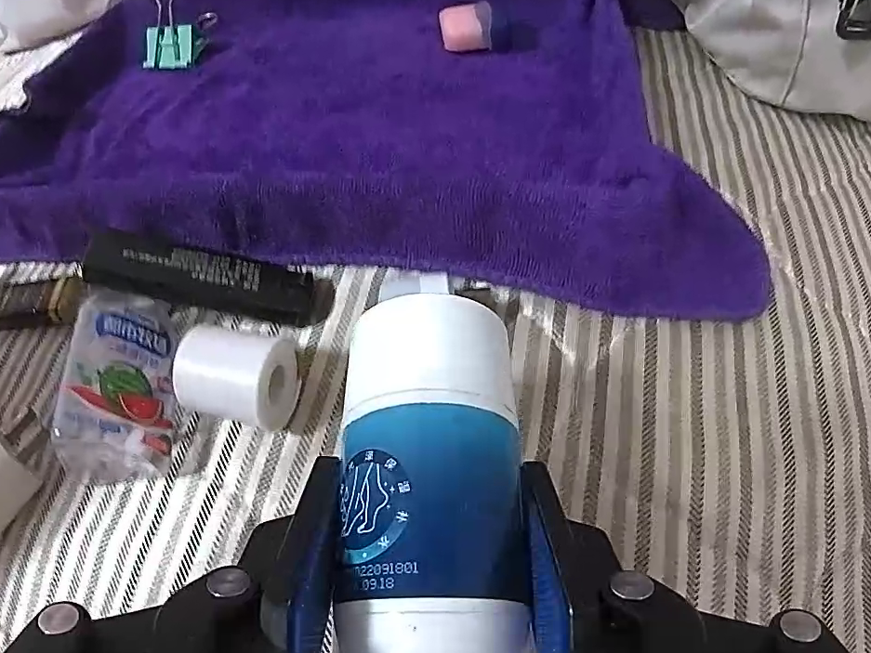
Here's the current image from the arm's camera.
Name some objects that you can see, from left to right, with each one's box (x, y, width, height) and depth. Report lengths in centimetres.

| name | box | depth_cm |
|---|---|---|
| clear plastic bottle | [51, 289, 135, 192] | 14.9 |
| black rectangular box | [82, 230, 235, 96] | 16.6 |
| white cylindrical roll | [173, 326, 127, 105] | 15.5 |
| pink eraser | [439, 1, 53, 52] | 26.2 |

